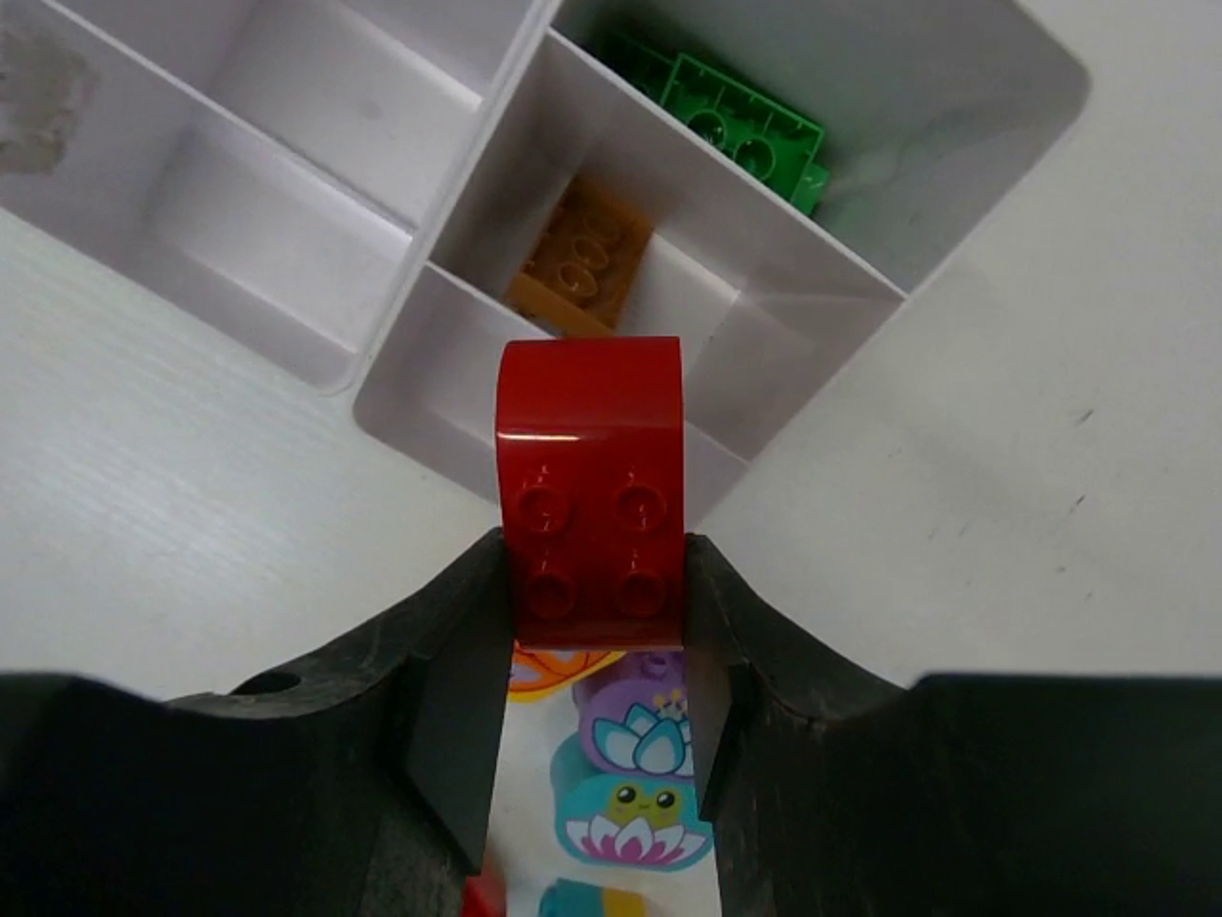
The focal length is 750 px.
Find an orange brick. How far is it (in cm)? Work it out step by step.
Location: (579, 272)
Endpoints: (540, 237), (628, 290)
Apparent size = √((628 - 540)² + (290 - 237)²) = 103 px
Real size ≈ 3.1 cm
Depth = focal length × real size / apparent size = 750 × 3.1 / 103 = 22.6 cm
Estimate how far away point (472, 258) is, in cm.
25.0
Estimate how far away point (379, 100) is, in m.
0.238
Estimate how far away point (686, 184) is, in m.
0.182
